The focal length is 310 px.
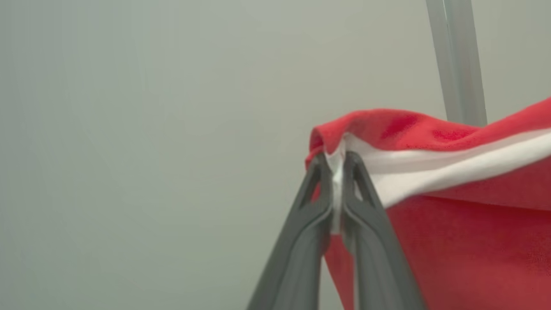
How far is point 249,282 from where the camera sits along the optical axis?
52.7 centimetres

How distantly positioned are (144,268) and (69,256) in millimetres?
103

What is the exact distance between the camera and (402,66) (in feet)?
1.47

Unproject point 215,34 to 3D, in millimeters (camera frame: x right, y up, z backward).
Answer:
(-78, 162, -424)

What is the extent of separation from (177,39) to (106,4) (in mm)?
92

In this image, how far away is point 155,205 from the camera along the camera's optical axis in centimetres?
48.0

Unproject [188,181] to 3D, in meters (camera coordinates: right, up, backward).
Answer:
(-0.124, -0.038, -0.474)

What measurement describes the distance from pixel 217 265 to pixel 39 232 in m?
0.25

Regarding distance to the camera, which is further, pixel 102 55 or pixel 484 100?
pixel 484 100

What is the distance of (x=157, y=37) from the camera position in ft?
1.38

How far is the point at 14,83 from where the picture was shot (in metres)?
0.42

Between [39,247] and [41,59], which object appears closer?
[41,59]

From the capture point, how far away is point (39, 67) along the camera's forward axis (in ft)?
1.38

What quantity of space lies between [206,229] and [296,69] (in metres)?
0.28

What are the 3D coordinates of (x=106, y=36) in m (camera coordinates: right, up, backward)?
(-0.213, 0.151, -0.417)

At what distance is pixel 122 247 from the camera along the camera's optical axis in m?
0.49

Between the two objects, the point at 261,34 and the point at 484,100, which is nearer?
the point at 261,34

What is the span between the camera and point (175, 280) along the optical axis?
0.52 m

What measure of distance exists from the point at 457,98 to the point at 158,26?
1.494 feet

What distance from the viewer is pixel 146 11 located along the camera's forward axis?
412mm

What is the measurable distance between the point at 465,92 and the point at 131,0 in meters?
0.50
